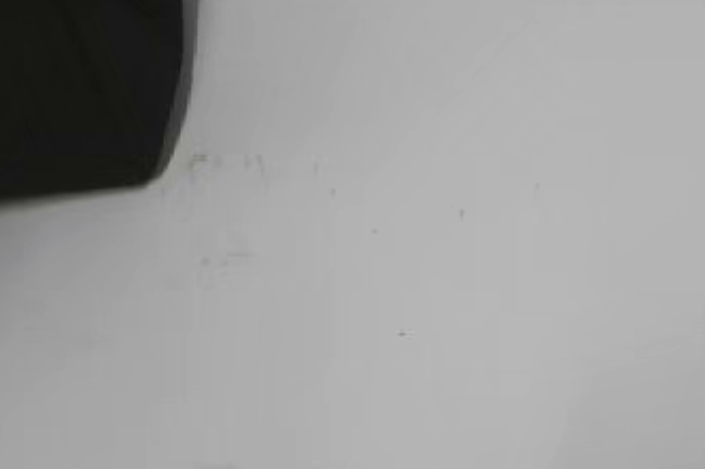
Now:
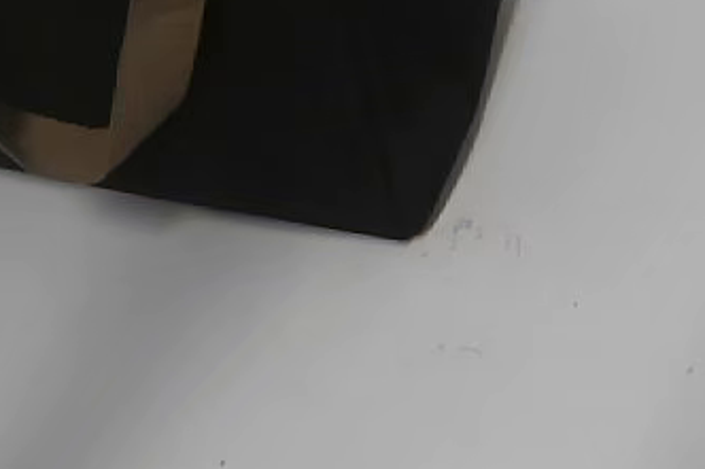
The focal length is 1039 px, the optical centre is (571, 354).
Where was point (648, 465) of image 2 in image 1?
[456, 294]
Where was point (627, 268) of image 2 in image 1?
[378, 147]
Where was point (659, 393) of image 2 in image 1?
[445, 234]
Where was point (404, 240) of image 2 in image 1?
[139, 184]
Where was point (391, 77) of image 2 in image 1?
out of view
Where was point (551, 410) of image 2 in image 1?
[338, 281]
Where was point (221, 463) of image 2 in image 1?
out of view
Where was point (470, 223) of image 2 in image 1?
[205, 157]
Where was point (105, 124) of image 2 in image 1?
out of view
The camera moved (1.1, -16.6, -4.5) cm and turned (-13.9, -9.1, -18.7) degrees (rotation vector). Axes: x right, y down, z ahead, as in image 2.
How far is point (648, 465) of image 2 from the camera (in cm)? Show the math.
Same point in image 1: (456, 294)
Lens distortion: small
With the camera's turn undone = (456, 294) rotated by (13.9, 9.1, 18.7) degrees = (687, 28)
Disparity in y = 28 - 465 = -437 px
Pixels from centre = 28 - 354 = -326 px
Depth = (focal length · move down - pixels from centre · move ahead) / disparity = (1039 · (-16.6) - (-326) · (-4.5)) / (-437) = (-17247.4 - 1467) / (-437) = -18714.4 / (-437) = 42.8 cm
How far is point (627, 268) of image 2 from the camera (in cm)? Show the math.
Same point in image 1: (378, 147)
Lens distortion: small
With the camera's turn undone = (378, 147) rotated by (13.9, 9.1, 18.7) degrees = (659, -155)
Disparity in y = -155 - 268 = -423 px
Pixels from centre = -155 - 354 = -509 px
Depth = (focal length · move down - pixels from centre · move ahead) / disparity = (1039 · (-16.6) - (-509) · (-4.5)) / (-423) = (-17247.4 - 2290.5) / (-423) = -19537.9 / (-423) = 46.2 cm
